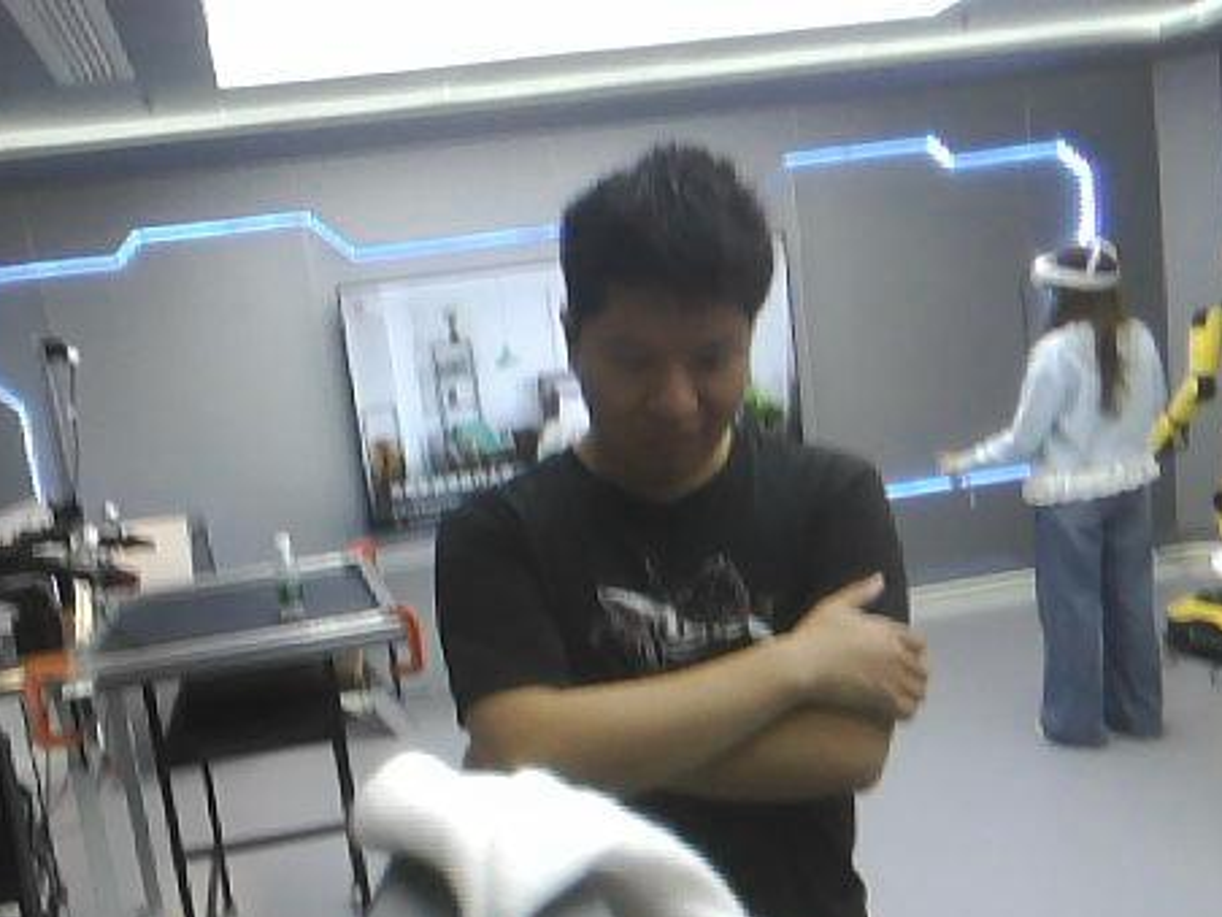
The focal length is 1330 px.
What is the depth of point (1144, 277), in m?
5.45
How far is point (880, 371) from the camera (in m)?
5.46
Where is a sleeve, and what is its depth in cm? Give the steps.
Location: (504, 642)
Endpoints: (440, 620), (542, 585)
Size in the image = √((542 − 440)² + (620 − 585)²) = 108 px
Real size ≈ 8.5 cm
Depth = focal length × real size ÷ size in the image = 1330 × 8.5 ÷ 108 = 104.7 cm
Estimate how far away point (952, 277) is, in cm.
542.5
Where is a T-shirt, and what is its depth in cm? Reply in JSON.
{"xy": [569, 580], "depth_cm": 105.2}
